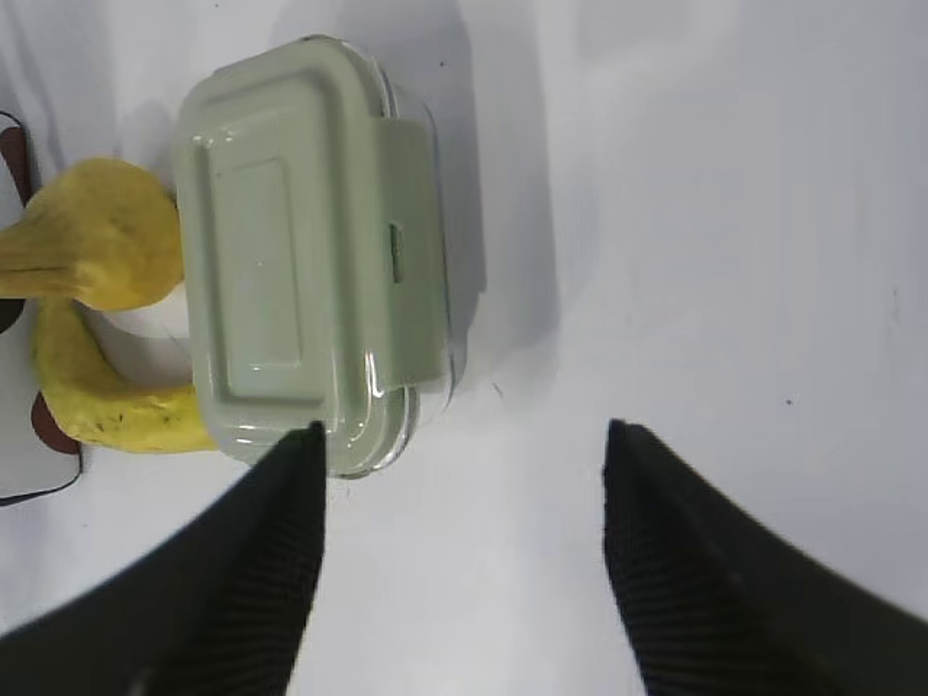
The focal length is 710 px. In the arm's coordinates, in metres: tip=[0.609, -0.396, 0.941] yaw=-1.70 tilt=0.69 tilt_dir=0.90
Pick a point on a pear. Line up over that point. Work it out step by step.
Pear: at (94, 241)
Spot straight below the gripper: (681, 370)
Error right in the picture ≈ -0.249 m
Error up in the picture ≈ 0.043 m
Picture right, in the arm's axes = (cos(yaw), sin(yaw)) = (cos(-1.70), sin(-1.70)) = (-0.129, -0.992)
Picture up, in the arm's axes = (-sin(yaw), cos(yaw)) = (0.992, -0.129)
Move = error right * picture right + error up * picture up = -0.249 * (-0.129, -0.992) + 0.043 * (0.992, -0.129) = (0.075, 0.241) m
Goal = tip + move = (0.609, -0.396) + (0.075, 0.241) = (0.684, -0.155) m
Length of the move = sqrt(0.075^2 + 0.241^2) = 0.252 m
Lined up to begin with (within 0.02 m)? 0.252 >= 0.02, so no
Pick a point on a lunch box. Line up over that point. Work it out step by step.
Lunch box: at (313, 247)
Spot straight below the gripper: (681, 370)
Error right in the picture ≈ -0.101 m
Error up in the picture ≈ 0.039 m
Picture right, in the arm's axes = (cos(yaw), sin(yaw)) = (cos(-1.70), sin(-1.70)) = (-0.129, -0.992)
Picture up, in the arm's axes = (-sin(yaw), cos(yaw)) = (0.992, -0.129)
Move = error right * picture right + error up * picture up = -0.101 * (-0.129, -0.992) + 0.039 * (0.992, -0.129) = (0.052, 0.095) m
Goal = tip + move = (0.609, -0.396) + (0.052, 0.095) = (0.661, -0.301) m
Length of the move = sqrt(0.052^2 + 0.095^2) = 0.108 m
Lined up to begin with (within 0.02 m)? 0.108 >= 0.02, so no
